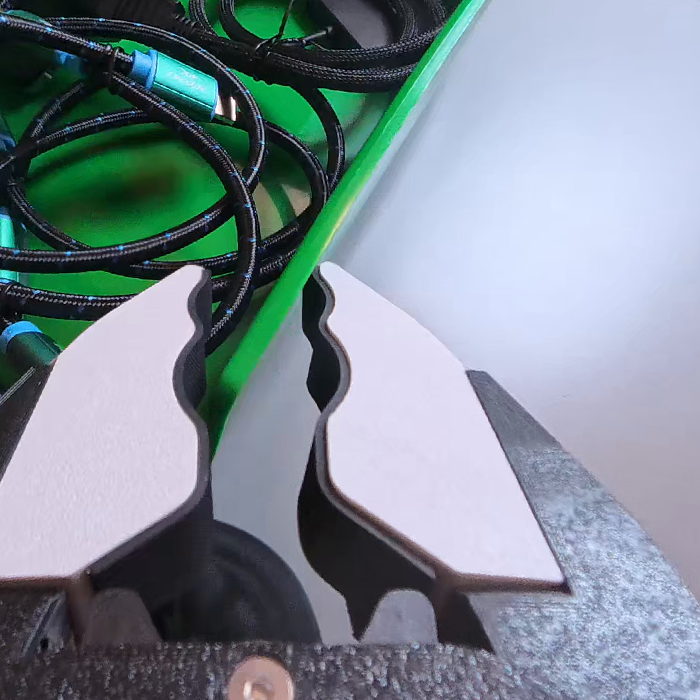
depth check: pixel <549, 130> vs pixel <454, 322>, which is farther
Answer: pixel <549, 130>
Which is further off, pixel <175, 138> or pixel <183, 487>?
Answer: pixel <175, 138>
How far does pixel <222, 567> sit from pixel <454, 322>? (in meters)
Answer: 0.133 m
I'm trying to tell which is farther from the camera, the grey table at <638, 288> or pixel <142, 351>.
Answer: the grey table at <638, 288>
